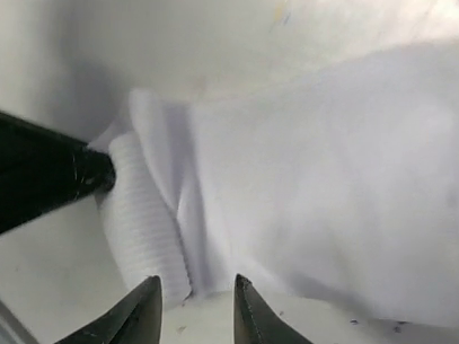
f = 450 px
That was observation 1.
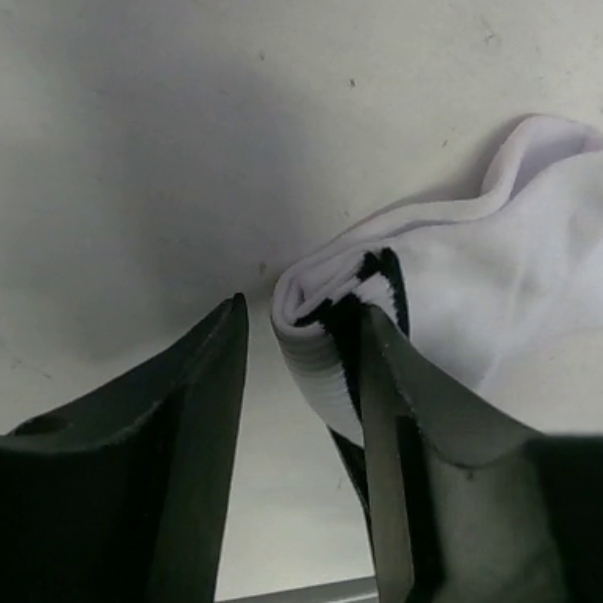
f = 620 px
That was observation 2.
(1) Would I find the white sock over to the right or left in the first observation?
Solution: right
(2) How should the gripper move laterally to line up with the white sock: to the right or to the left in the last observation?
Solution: right
